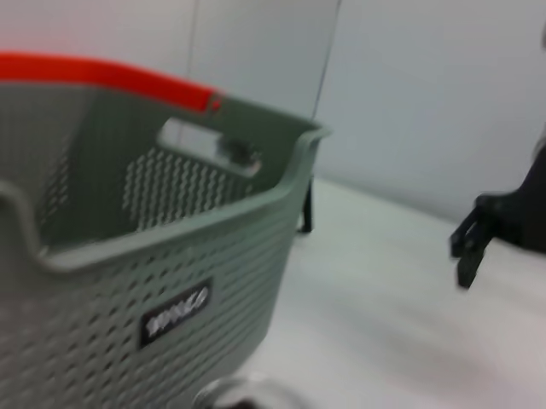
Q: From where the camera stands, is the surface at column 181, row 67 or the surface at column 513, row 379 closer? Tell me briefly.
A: The surface at column 513, row 379 is the nearer one.
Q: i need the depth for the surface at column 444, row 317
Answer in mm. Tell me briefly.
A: That's 560 mm.
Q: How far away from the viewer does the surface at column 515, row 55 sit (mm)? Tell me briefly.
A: Approximately 850 mm.
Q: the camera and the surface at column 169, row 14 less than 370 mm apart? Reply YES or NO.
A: NO
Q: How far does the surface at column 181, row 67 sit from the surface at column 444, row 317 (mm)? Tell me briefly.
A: Best guess: 417 mm.
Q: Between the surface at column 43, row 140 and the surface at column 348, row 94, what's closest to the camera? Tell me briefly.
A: The surface at column 43, row 140 is nearer the lens.
